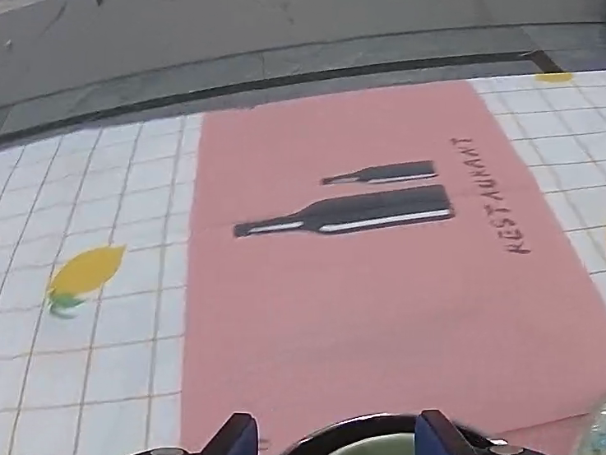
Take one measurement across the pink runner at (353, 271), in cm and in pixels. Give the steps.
True size ≈ 29.1 cm
Edge pixels: (189, 273), (583, 269)
Size in pixels = √((583 − 189)² + (273 − 269)²) = 394 px
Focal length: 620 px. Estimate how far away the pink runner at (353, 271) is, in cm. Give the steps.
Distance = focal length × true size / size in pixels = 620 × 29.1 / 394 = 45.8 cm
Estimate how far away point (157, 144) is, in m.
0.591
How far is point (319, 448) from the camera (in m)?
0.243
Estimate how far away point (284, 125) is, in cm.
59.2
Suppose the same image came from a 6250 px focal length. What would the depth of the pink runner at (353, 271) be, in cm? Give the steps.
Distance = focal length × true size / size in pixels = 6250 × 29.1 / 394 = 461.6 cm
